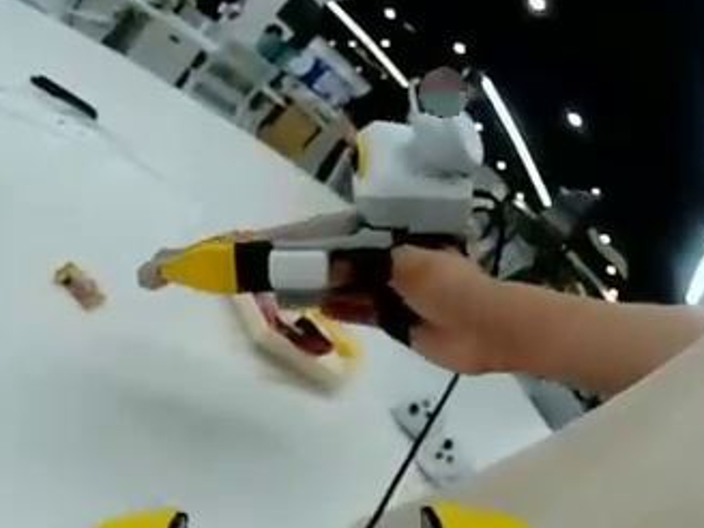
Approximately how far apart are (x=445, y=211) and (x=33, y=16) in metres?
0.971

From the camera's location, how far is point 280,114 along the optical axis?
4545mm

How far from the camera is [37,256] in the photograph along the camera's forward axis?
0.294 m

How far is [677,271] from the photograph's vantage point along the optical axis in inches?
163.36

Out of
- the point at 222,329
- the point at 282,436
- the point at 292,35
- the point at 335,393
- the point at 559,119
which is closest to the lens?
the point at 282,436

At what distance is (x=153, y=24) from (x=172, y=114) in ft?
6.787

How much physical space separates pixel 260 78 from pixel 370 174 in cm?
310.0

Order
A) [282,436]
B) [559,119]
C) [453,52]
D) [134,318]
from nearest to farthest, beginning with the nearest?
[134,318]
[282,436]
[559,119]
[453,52]

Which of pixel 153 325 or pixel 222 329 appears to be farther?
pixel 222 329

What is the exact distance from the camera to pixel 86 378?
0.255 m

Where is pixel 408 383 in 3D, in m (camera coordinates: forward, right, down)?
(0.724, 0.095, 0.193)

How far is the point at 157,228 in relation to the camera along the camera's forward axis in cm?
47.6

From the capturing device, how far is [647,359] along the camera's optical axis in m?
0.258

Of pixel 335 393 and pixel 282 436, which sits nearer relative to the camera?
pixel 282 436

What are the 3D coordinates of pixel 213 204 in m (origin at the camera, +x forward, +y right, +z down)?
(0.657, -0.205, -0.090)

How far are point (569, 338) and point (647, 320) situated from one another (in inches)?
2.74

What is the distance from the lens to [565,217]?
1912 mm

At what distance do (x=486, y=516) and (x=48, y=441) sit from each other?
230mm

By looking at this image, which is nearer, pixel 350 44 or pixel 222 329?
pixel 222 329

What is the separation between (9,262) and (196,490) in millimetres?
214

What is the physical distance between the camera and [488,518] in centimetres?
9.5

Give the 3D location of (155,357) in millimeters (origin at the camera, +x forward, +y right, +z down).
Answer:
(326, -152, 72)

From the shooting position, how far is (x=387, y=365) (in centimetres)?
70.4
